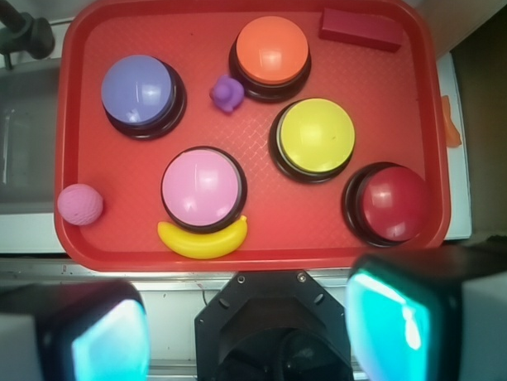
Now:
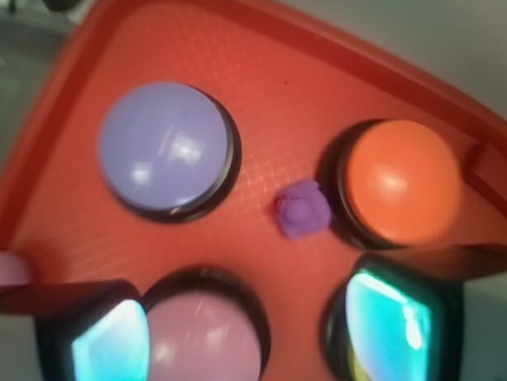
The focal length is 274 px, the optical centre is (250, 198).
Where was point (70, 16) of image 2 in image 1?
[52, 56]
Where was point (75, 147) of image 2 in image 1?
[90, 121]
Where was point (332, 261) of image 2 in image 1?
[261, 117]
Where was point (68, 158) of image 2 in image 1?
[89, 129]
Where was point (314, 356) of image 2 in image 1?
[276, 175]
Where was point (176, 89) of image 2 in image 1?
[131, 58]
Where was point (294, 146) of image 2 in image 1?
[211, 65]
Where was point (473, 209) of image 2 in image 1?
[337, 52]
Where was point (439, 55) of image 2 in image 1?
out of view
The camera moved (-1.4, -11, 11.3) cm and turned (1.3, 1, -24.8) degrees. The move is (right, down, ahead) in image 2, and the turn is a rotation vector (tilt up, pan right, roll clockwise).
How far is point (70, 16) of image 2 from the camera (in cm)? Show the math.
Same point in image 1: (52, 56)
Lens distortion: too large to triangulate
Depth by eye ~ 18.8 cm
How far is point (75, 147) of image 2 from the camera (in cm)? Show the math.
Same point in image 1: (90, 121)
Lens distortion: too large to triangulate
Depth by eye ~ 17.4 cm
